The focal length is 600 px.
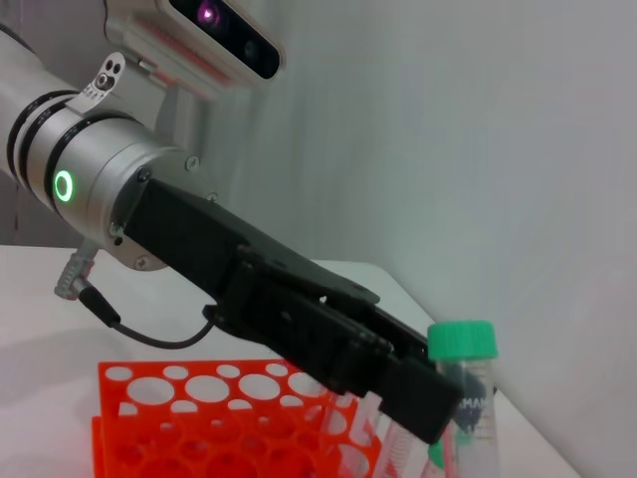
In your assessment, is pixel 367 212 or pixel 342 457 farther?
pixel 367 212

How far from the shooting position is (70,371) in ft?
1.44

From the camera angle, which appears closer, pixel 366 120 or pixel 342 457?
pixel 342 457

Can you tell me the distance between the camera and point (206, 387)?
0.43m

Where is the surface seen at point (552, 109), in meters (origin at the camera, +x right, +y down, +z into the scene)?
(0.200, -0.116, 0.535)

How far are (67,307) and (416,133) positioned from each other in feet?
1.40

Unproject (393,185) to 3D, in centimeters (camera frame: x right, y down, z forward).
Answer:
(8.6, -6.9, 75.9)

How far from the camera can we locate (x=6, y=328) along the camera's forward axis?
46.2 cm

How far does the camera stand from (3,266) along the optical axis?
53.7 cm

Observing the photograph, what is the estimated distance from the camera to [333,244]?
35.19 inches

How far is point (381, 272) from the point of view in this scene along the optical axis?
754 mm

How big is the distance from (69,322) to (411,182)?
0.41 meters

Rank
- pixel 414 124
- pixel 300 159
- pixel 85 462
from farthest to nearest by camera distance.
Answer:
pixel 300 159 → pixel 414 124 → pixel 85 462

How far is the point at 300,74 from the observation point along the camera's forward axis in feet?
3.38

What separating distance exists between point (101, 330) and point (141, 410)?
14.4cm

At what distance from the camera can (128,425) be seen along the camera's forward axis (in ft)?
1.18

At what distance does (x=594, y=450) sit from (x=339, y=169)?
1.728 ft

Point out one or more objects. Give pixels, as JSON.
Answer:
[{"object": "tube", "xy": [468, 395]}]
